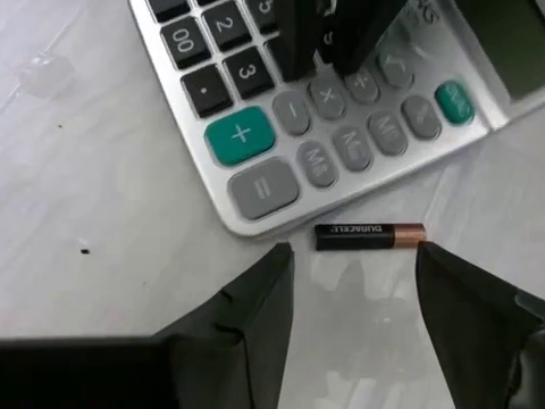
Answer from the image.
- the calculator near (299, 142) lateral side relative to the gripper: left
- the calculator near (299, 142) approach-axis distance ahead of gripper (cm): 4
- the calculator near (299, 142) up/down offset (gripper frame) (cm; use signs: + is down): -3
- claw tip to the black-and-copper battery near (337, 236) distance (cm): 4
